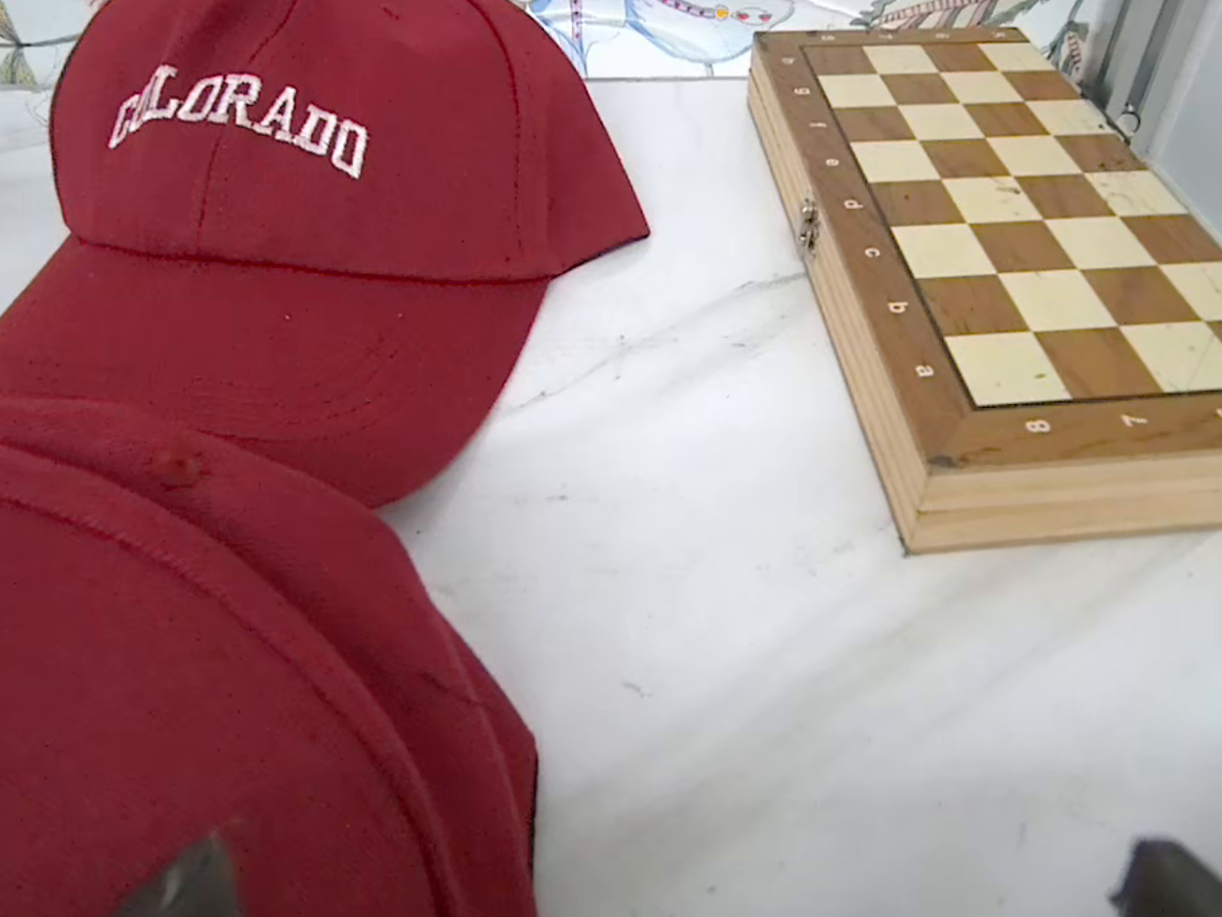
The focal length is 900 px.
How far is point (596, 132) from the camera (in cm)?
32.7
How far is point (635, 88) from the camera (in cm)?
41.6
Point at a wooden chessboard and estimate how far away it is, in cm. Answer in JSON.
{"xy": [1088, 388], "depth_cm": 23.6}
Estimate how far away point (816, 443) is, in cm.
26.2
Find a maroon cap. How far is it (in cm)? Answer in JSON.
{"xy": [334, 158], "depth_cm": 25.6}
